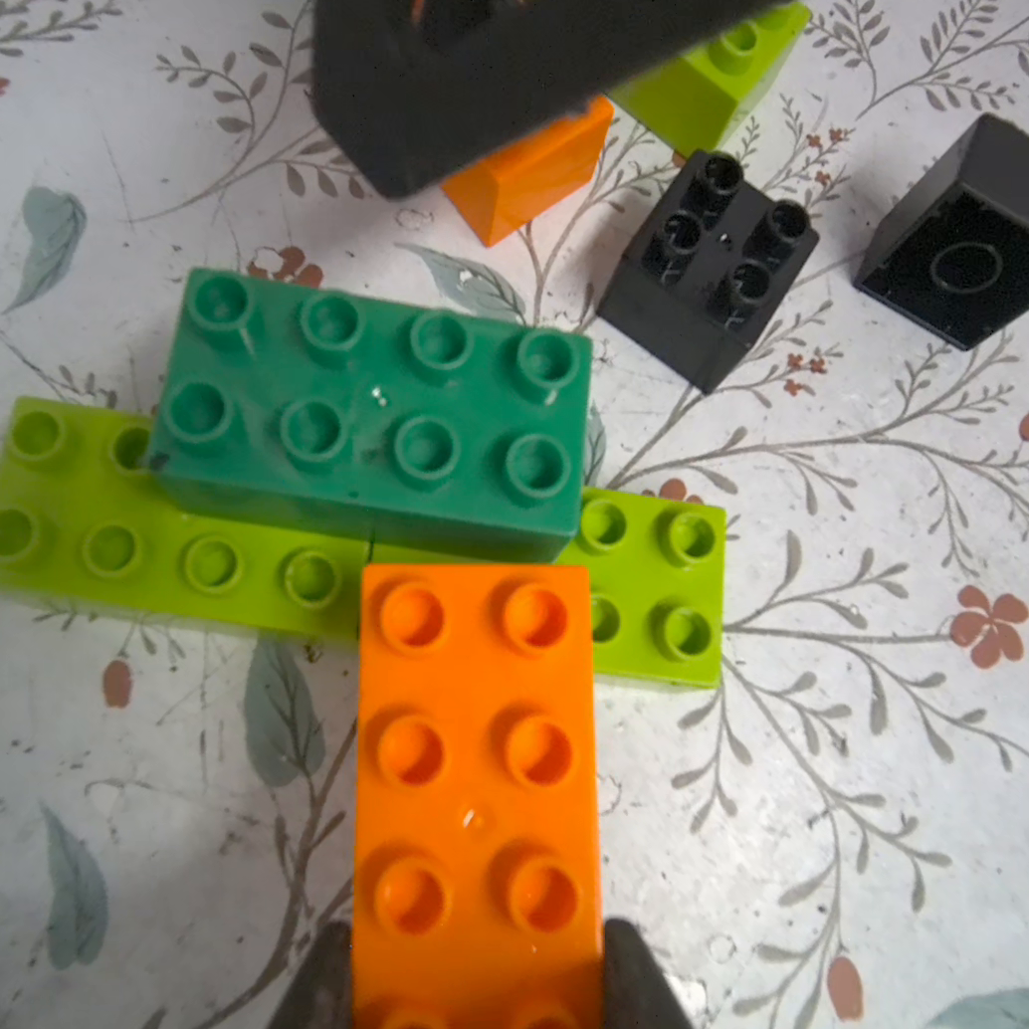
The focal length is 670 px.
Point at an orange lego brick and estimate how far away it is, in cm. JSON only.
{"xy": [477, 809], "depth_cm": 8.0}
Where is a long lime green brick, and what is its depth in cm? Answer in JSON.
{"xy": [86, 535], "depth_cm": 11.3}
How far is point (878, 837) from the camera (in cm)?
13.0
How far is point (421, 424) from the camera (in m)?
0.094
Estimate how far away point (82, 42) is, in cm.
14.5
